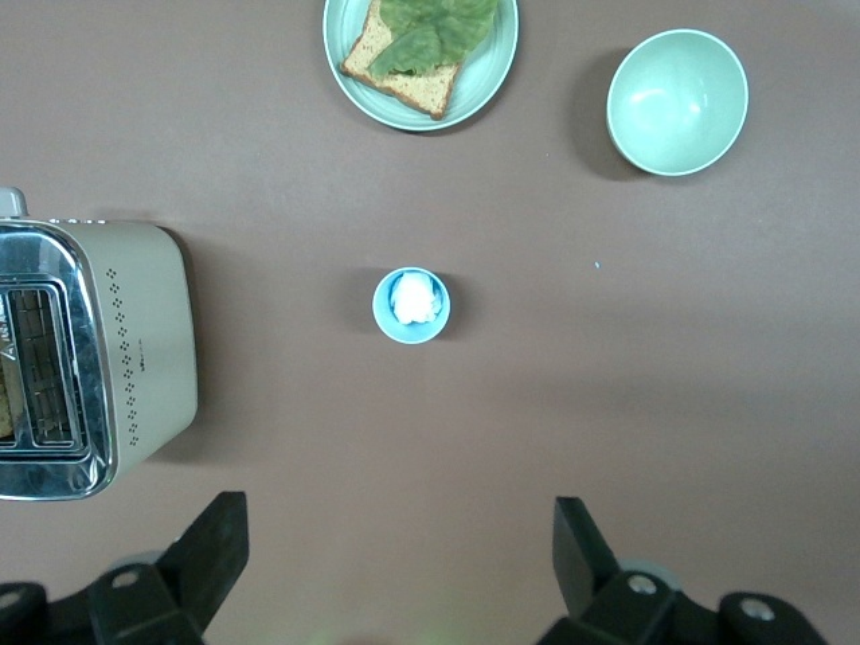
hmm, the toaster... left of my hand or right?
left
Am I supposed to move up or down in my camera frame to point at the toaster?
up
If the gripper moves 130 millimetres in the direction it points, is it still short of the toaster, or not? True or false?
true
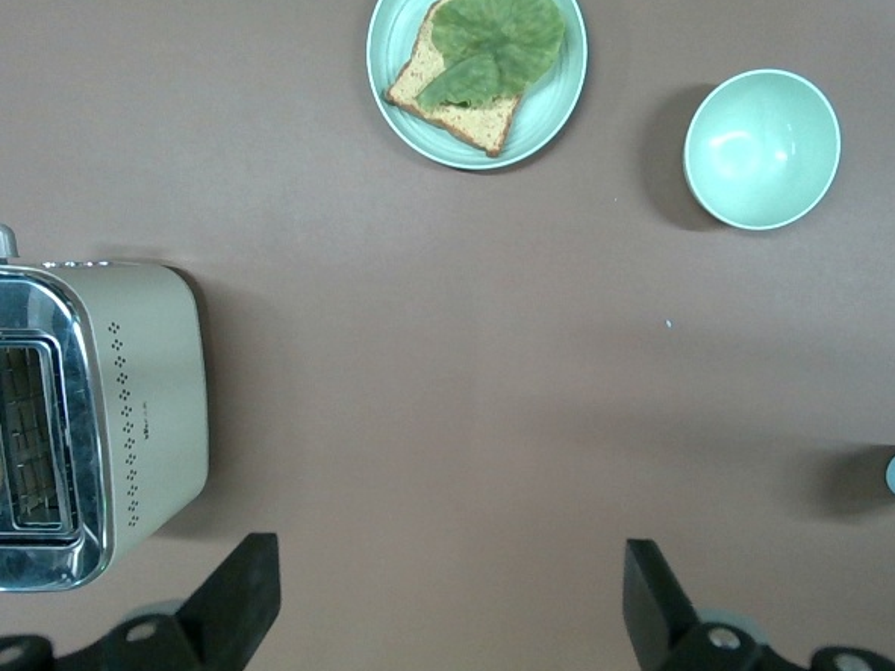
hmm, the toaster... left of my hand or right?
left
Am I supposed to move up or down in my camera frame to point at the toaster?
up
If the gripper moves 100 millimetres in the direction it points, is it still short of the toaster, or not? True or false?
true
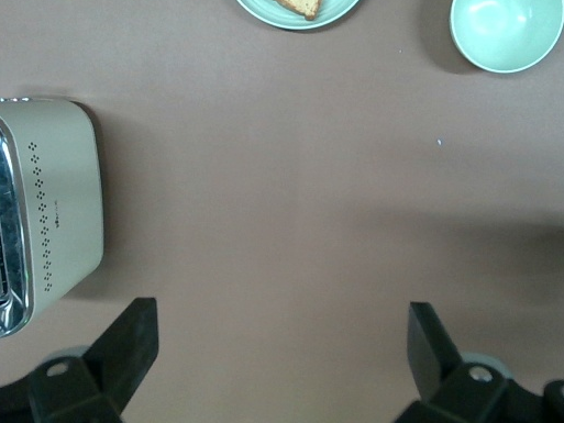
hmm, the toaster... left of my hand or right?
left
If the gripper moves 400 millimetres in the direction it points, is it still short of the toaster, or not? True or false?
false
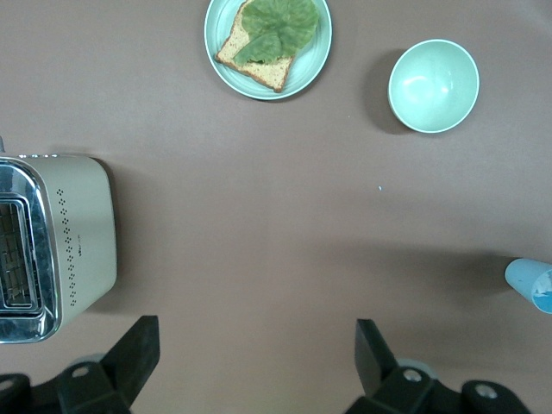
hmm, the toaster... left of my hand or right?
left
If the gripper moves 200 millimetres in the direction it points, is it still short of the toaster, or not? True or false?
true
